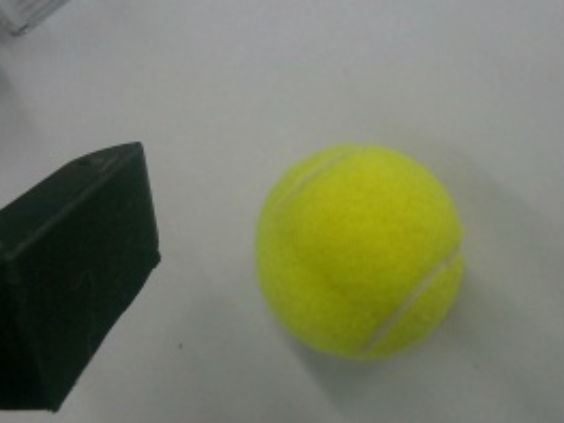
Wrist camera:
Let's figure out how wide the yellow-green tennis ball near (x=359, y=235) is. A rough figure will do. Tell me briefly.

The estimated width of the yellow-green tennis ball near (x=359, y=235) is 6 centimeters.

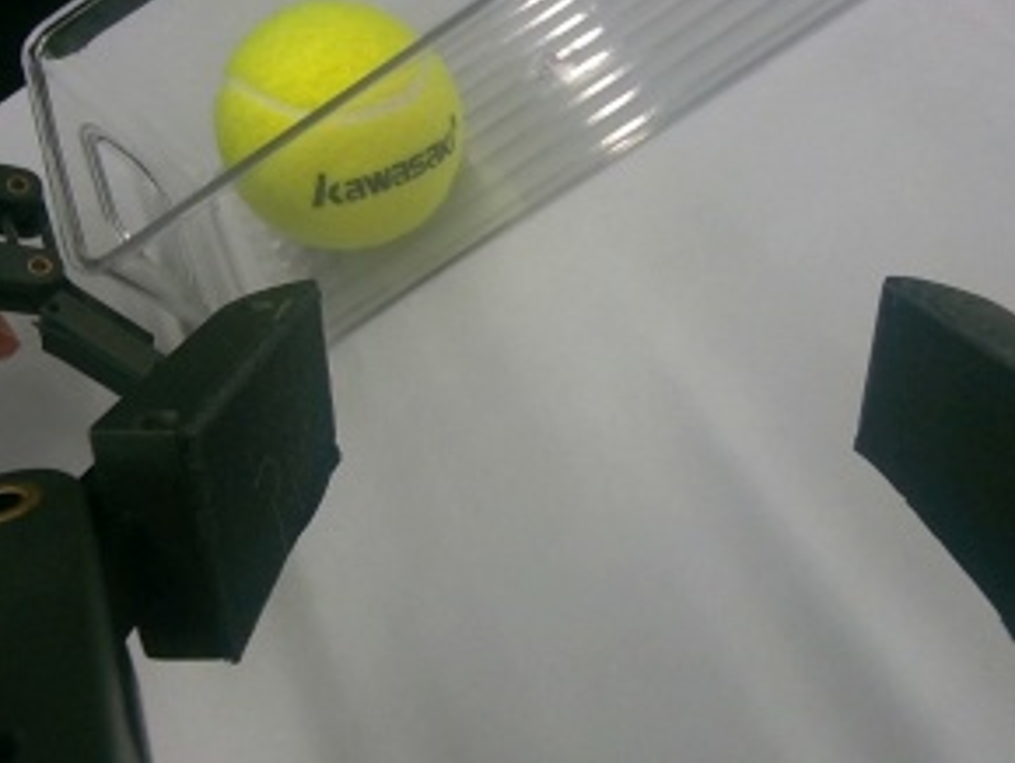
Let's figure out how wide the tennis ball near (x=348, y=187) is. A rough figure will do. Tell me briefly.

The estimated width of the tennis ball near (x=348, y=187) is 6 centimeters.

